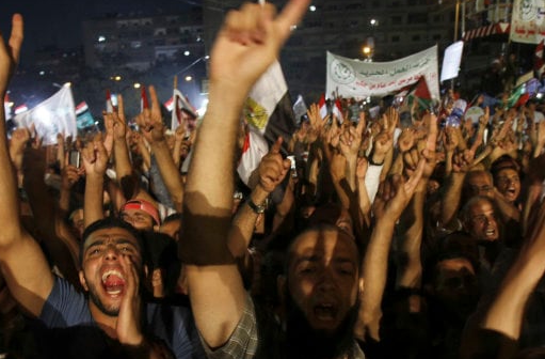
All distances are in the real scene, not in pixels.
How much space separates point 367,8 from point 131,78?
1487 inches

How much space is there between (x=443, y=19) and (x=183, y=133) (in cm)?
7278

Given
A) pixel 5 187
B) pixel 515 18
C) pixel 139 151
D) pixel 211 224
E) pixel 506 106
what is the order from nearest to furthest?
pixel 211 224 → pixel 5 187 → pixel 139 151 → pixel 506 106 → pixel 515 18

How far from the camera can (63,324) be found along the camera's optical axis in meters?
2.48

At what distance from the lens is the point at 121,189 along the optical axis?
495 cm

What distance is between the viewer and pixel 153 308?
2643 mm

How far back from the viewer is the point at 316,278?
85.8 inches

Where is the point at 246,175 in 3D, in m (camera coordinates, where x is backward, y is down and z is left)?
(-5.68, -0.04, 0.29)

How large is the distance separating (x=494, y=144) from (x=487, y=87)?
76.2 feet

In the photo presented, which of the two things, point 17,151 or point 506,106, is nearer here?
point 17,151

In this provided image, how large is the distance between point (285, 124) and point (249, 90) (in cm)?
368

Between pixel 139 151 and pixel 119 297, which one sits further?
pixel 139 151

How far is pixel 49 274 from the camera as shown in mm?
2580

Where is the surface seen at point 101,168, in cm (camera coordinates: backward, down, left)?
(-370, -8, 125)

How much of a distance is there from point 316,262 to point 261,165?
3.46 ft

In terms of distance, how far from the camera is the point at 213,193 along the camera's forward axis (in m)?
1.66

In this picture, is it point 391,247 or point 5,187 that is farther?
point 391,247

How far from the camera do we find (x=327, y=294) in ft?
6.99

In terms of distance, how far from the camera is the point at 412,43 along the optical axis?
73221 mm

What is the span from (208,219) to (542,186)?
9.90 feet

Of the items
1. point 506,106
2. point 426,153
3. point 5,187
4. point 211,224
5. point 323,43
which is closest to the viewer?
point 211,224

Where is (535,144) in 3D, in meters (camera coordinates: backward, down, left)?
(-6.35, -0.44, -3.31)

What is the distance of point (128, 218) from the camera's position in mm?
3973
